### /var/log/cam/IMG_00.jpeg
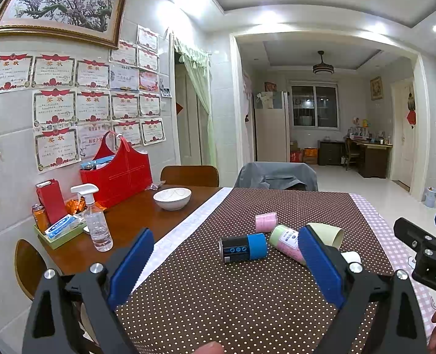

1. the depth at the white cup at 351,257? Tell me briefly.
About 0.31 metres from the camera.
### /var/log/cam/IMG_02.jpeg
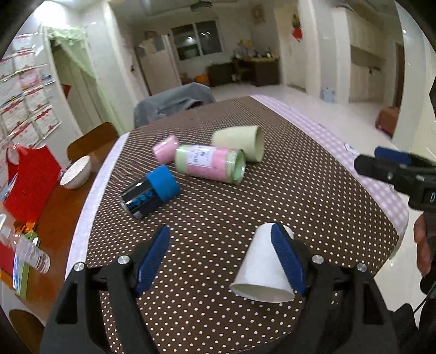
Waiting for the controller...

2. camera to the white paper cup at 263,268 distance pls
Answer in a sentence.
The depth is 0.15 metres.
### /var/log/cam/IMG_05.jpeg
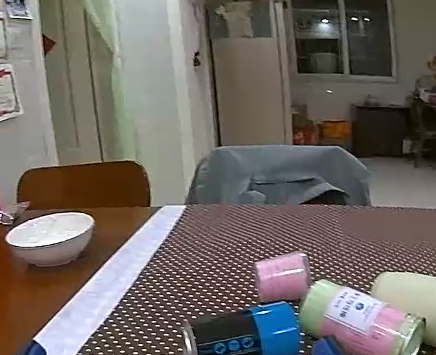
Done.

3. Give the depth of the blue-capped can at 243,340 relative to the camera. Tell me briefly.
About 0.36 metres.
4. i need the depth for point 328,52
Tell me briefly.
Estimated at 4.90 metres.
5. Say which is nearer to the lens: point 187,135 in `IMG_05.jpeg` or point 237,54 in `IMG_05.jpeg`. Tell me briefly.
Closer: point 187,135 in `IMG_05.jpeg`
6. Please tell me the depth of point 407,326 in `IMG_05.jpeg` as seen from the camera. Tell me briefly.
Roughly 0.35 metres from the viewpoint.
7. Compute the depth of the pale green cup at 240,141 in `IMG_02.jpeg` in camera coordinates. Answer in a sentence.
That's 0.33 metres.
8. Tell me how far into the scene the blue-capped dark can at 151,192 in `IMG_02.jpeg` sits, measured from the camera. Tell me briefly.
Depth: 0.29 metres.
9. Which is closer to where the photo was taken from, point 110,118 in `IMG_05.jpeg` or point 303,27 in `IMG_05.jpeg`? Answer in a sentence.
I'd say point 110,118 in `IMG_05.jpeg`.
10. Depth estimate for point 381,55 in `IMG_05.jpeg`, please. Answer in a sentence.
I'd estimate 4.76 metres.
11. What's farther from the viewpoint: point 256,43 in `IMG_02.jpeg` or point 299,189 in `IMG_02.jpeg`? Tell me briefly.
Looks like point 256,43 in `IMG_02.jpeg`.
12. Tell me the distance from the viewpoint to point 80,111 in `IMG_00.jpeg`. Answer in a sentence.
Its depth is about 0.79 metres.
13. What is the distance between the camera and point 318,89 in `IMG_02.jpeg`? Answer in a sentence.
It's roughly 2.38 metres from the lens.
